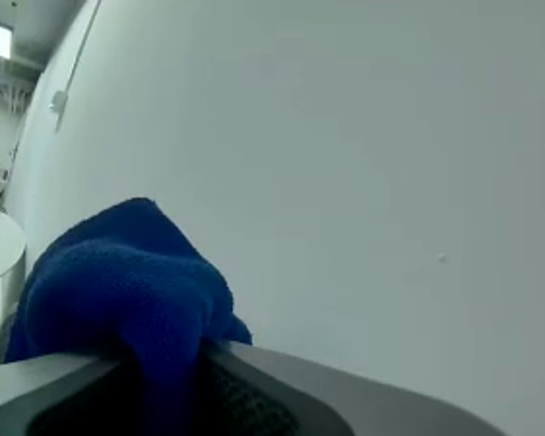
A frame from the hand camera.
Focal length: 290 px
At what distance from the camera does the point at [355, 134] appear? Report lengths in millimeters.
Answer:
172mm
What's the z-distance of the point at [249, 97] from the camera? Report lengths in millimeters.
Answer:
234mm
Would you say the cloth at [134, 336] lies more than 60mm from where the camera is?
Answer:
Yes
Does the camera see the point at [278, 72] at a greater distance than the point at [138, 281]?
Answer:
Yes
